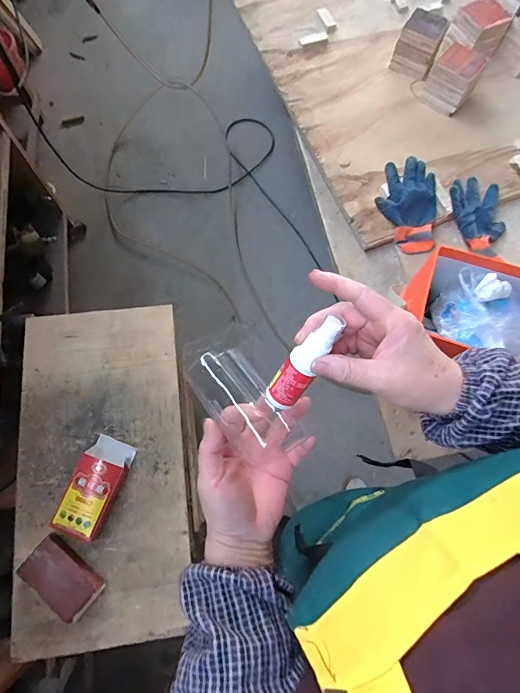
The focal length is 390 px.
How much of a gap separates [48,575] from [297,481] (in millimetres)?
768

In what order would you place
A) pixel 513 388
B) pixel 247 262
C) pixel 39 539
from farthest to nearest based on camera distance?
pixel 247 262
pixel 39 539
pixel 513 388

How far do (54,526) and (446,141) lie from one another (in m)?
1.131

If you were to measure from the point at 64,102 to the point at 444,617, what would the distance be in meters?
2.141

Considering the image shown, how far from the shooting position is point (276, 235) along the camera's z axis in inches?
60.12

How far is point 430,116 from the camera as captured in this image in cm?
92.9

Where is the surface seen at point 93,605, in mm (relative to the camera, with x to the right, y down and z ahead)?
(-276, 429, 651)

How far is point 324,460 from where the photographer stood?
124.8 centimetres

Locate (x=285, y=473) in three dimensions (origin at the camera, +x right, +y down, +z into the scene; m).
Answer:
(0.025, 0.125, 0.386)

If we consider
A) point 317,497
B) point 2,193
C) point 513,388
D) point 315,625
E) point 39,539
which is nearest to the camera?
point 315,625

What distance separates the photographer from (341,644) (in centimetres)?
20.7

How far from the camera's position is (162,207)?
1493mm

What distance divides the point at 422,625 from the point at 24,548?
70.5cm

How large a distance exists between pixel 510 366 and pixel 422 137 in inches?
31.31

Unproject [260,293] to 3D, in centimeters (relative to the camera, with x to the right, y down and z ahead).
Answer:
(0.3, -18.3, 135.4)

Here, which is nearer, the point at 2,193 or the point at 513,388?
the point at 513,388

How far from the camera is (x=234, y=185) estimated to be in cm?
155.2

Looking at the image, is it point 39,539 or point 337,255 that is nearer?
point 39,539

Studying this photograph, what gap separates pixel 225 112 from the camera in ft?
5.375

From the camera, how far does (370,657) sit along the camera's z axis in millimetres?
194

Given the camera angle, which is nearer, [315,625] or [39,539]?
[315,625]

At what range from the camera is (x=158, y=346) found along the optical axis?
31.98 inches

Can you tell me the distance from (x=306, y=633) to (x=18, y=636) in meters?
0.656
